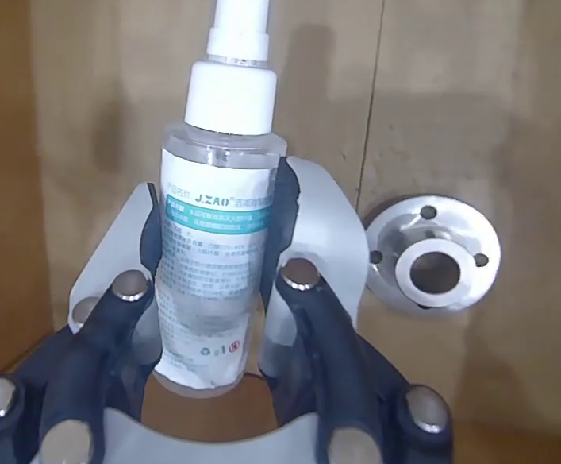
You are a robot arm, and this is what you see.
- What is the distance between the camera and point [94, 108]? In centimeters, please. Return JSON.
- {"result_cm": 18.1}
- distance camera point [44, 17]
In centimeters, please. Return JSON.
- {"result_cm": 16.9}
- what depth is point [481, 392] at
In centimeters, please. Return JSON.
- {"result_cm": 19.7}
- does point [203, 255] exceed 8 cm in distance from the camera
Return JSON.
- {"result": true}
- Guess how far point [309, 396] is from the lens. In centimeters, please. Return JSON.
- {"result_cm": 7.5}
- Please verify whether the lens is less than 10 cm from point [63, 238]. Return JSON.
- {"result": false}
